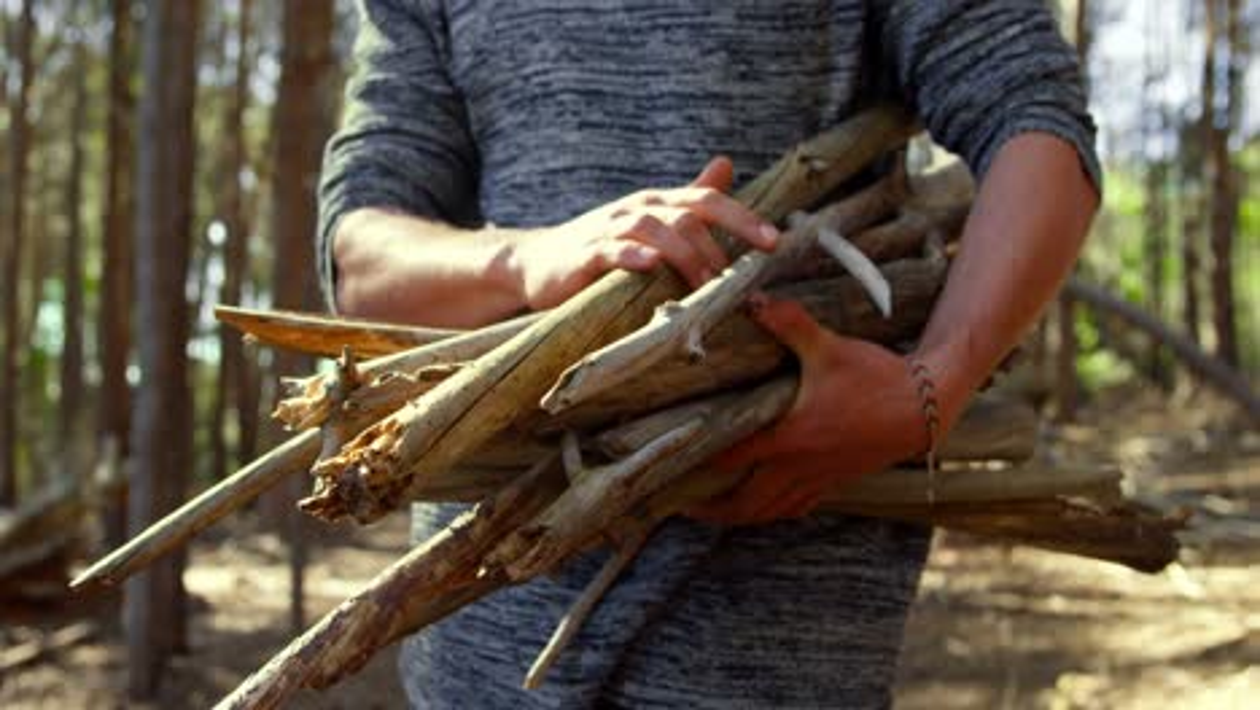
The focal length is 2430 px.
> Can you estimate how long the wooden stick at pixel <561, 340> is in feet? Answer in a sentence.
Physically, the wooden stick at pixel <561, 340> is about 1.5 ft in length.
> Does the thin twig at pixel <585, 606> surpass 0.1 ft in width?
No.
